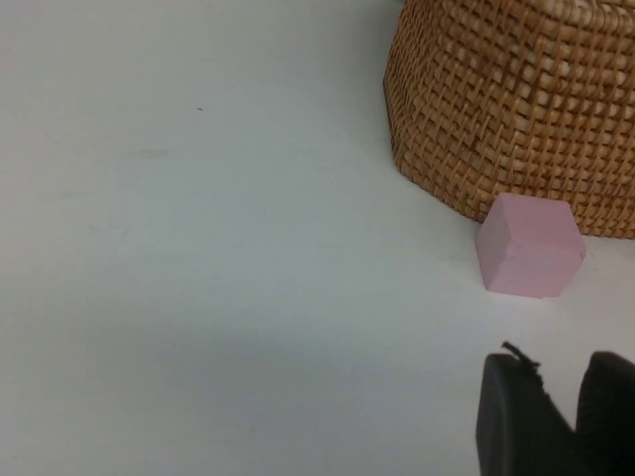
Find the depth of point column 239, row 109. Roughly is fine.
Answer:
~35 cm
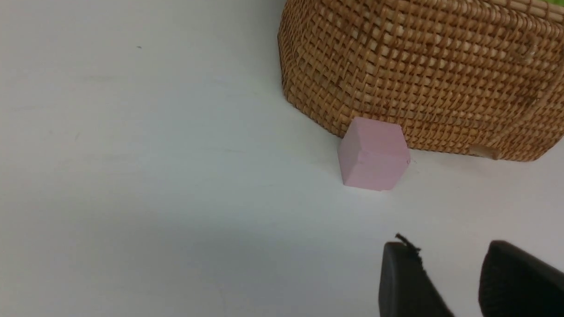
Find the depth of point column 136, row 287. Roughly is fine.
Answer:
~20 cm
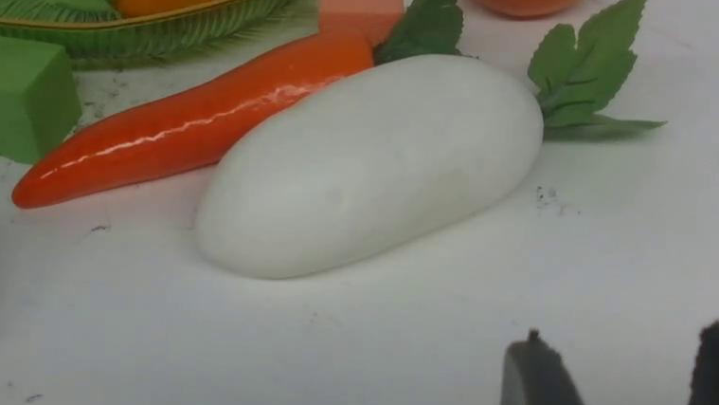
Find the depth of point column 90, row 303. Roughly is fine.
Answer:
~28 cm
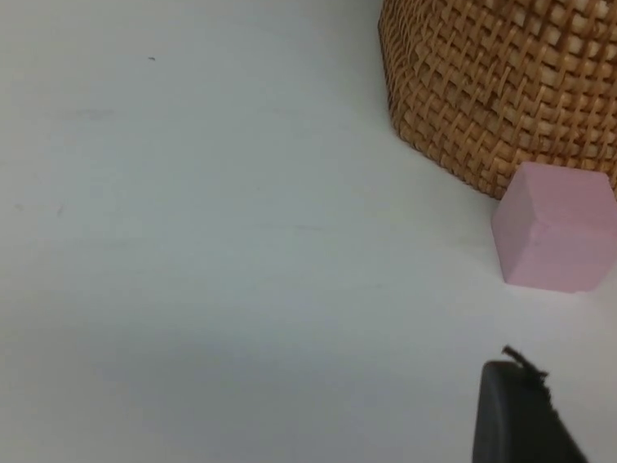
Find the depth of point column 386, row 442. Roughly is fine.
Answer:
~23 cm
